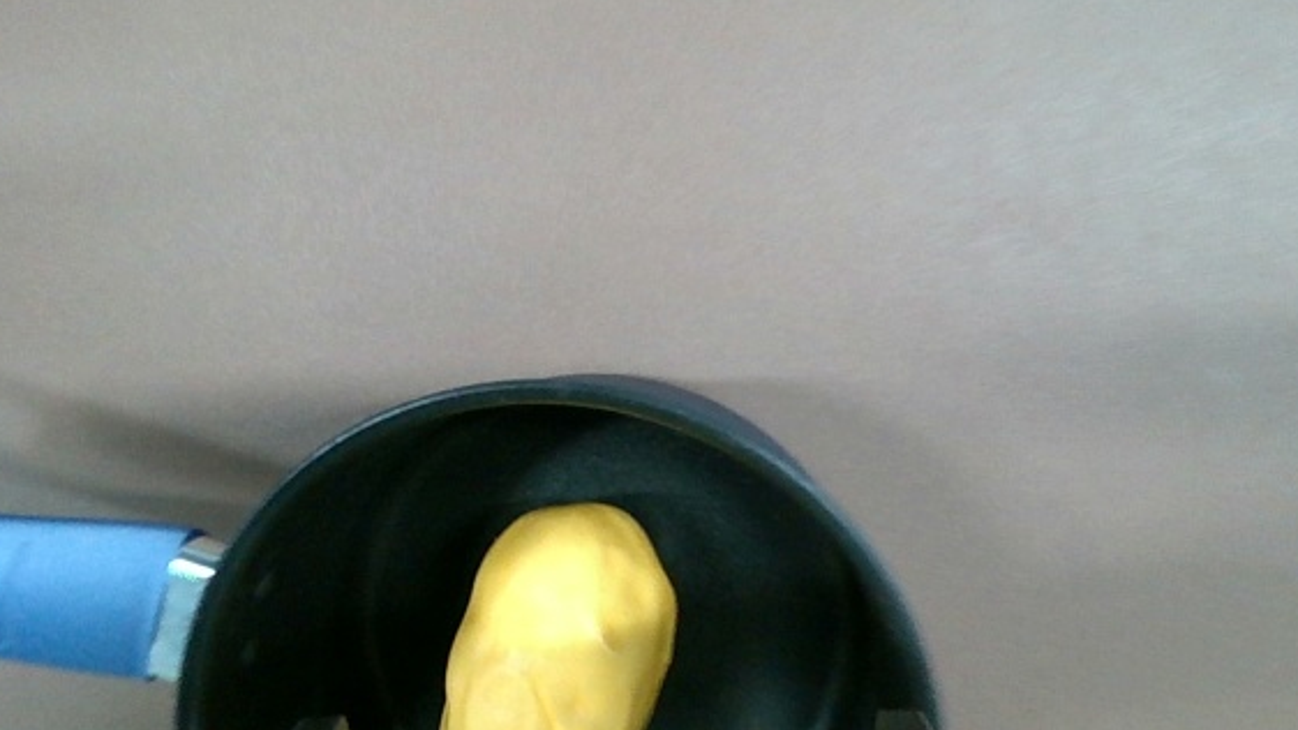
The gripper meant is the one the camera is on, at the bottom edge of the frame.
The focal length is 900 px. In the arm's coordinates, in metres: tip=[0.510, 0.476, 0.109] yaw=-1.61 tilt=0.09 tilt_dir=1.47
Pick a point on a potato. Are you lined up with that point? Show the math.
Potato: pixel (562, 647)
Going straight down, the gripper lands at: (653, 605)
Error right in the image ~ -0.021 m
Error up in the image ~ -0.006 m
Image right, in the arm's axes = (cos(yaw), sin(yaw)) = (cos(-1.61), sin(-1.61)) = (-0.039, -0.999)
Image up, in the arm's axes = (-sin(yaw), cos(yaw)) = (0.999, -0.039)
Move = error right * image right + error up * image up = -0.021 * (-0.039, -0.999) + (-0.006) * (0.999, -0.039) = (-0.005, 0.021) m
New position = tip + move = (0.510, 0.476) + (-0.005, 0.021) = (0.505, 0.497) m
Length of the move = sqrt((-0.005)**2 + 0.021**2) = 0.022 m
Lined up (within 0.02 m)? 0.022 >= 0.02, so no
